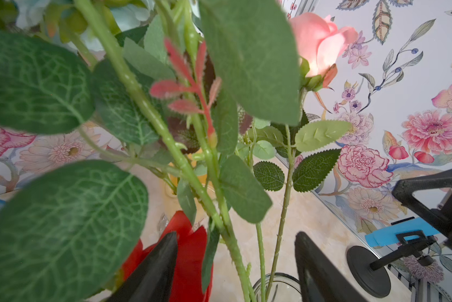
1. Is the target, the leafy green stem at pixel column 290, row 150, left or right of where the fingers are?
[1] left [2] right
2
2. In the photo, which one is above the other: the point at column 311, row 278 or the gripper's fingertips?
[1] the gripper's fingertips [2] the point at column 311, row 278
1
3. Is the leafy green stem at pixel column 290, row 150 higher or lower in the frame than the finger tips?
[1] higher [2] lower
1
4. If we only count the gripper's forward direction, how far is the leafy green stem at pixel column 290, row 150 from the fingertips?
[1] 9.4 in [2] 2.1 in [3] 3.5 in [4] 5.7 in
3
